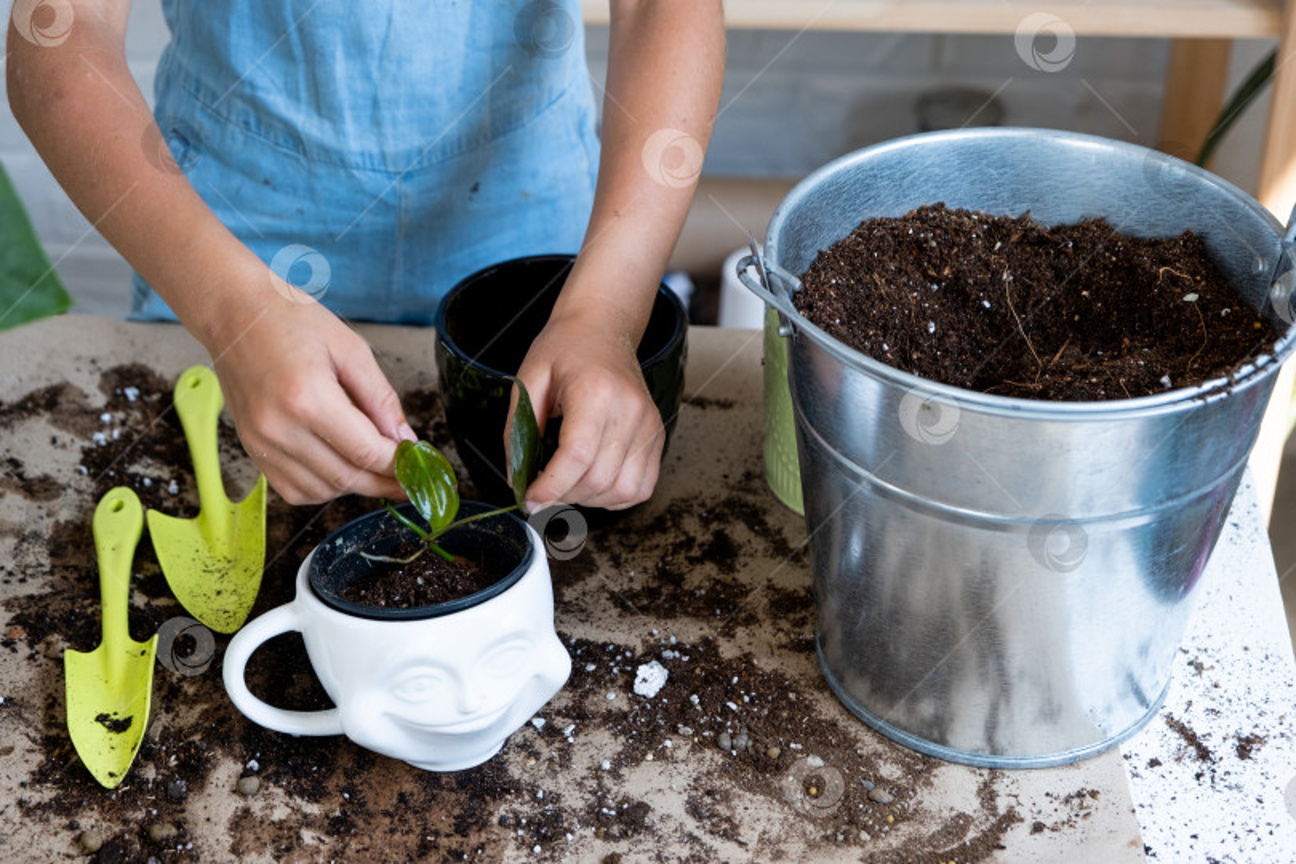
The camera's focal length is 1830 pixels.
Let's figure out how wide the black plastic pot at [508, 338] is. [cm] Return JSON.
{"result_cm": 14}
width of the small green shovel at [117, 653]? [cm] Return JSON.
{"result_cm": 4}
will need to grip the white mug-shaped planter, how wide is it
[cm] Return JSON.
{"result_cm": 15}
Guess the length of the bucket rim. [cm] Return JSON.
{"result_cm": 21}
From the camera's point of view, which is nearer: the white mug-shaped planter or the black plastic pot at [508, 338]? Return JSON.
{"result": "white mug-shaped planter"}
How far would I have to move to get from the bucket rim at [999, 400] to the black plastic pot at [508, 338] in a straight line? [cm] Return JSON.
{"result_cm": 36}
